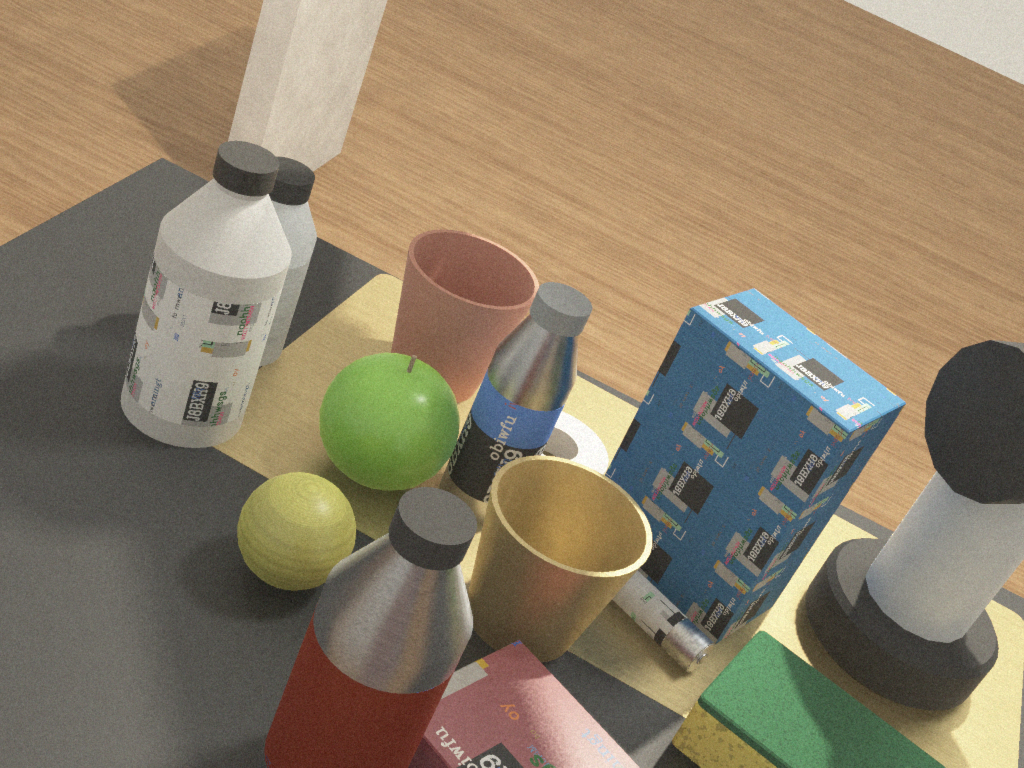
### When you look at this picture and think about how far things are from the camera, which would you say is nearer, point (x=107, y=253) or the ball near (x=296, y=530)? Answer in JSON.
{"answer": "ball near (x=296, y=530)"}

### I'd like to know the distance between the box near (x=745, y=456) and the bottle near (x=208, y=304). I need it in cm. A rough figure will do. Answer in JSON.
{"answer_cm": 28}

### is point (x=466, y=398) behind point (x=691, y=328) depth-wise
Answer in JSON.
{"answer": true}

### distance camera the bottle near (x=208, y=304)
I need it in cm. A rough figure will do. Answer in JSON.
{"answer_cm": 64}

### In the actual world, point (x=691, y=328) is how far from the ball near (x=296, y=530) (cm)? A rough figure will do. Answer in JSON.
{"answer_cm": 23}

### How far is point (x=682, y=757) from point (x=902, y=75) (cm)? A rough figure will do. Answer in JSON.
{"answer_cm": 402}

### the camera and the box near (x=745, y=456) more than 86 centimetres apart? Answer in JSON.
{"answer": false}

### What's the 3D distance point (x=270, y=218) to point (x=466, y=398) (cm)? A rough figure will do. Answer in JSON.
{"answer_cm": 21}

